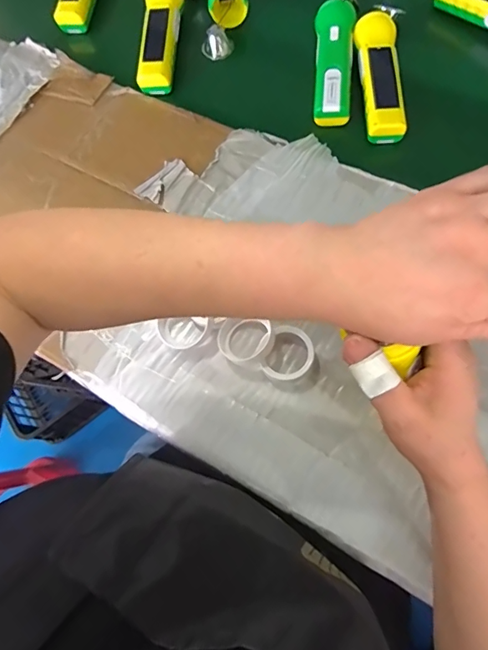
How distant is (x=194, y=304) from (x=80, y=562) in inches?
5.42

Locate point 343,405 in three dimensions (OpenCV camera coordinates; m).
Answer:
(0.092, 0.073, 0.403)

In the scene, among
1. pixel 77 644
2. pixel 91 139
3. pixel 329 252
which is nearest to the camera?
pixel 77 644

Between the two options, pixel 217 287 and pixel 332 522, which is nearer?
pixel 217 287

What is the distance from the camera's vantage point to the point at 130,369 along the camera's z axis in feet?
1.427

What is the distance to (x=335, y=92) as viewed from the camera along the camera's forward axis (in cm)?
49.1

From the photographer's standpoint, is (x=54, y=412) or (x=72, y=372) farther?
(x=54, y=412)

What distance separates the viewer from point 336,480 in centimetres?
38.4

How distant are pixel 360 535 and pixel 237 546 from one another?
15.9cm

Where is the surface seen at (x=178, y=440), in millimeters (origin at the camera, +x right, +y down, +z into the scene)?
(-59, 104, 411)

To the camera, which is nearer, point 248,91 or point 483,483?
point 483,483

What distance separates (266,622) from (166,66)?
1.904ft

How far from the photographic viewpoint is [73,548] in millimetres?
219

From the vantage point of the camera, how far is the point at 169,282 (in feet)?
0.817

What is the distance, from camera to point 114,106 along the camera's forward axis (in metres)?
0.561

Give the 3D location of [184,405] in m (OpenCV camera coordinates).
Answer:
(-0.054, 0.074, 0.417)

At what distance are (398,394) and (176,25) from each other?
58.3 centimetres

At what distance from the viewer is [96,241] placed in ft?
0.813

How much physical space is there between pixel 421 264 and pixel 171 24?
0.537 meters

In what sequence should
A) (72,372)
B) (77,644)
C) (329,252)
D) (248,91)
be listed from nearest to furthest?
(77,644) < (329,252) < (72,372) < (248,91)

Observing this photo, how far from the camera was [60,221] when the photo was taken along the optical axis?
0.259 metres

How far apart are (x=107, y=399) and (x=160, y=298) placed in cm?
21.7

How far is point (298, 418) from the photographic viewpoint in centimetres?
40.3
